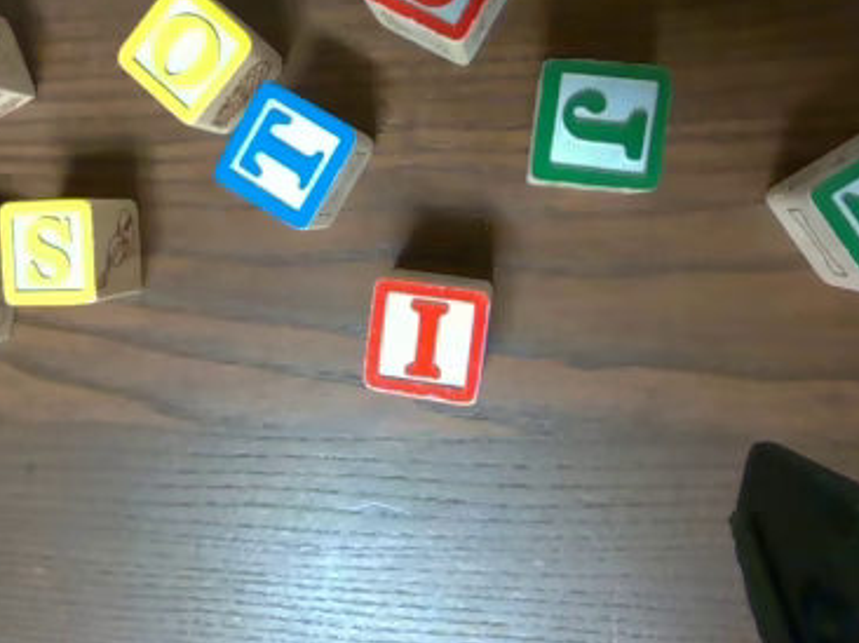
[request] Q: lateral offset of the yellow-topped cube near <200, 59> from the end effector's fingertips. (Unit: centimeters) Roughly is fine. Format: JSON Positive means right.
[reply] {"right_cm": -4}
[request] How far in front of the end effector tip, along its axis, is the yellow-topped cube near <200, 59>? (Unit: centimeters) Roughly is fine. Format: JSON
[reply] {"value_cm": 14}
